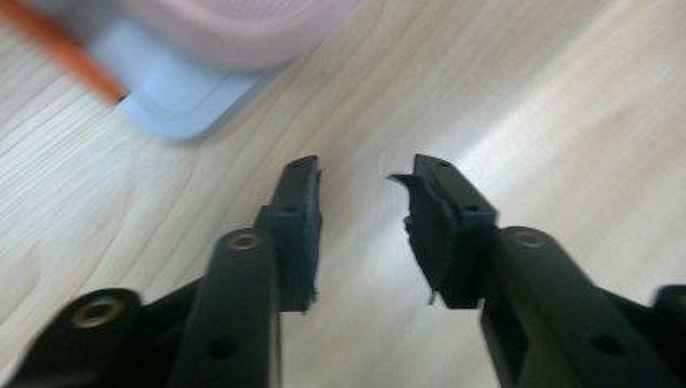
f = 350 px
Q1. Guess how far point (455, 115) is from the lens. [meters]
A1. The depth is 0.168 meters.

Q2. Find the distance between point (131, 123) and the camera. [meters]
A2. I'd say 0.153 meters.

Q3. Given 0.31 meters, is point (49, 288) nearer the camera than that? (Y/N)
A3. Y

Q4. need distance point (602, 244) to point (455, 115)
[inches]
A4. They're about 3.9 inches apart.

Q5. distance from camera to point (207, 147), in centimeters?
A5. It's roughly 15.6 centimeters from the lens.

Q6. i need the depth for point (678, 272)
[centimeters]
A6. 17.9 centimeters or so.

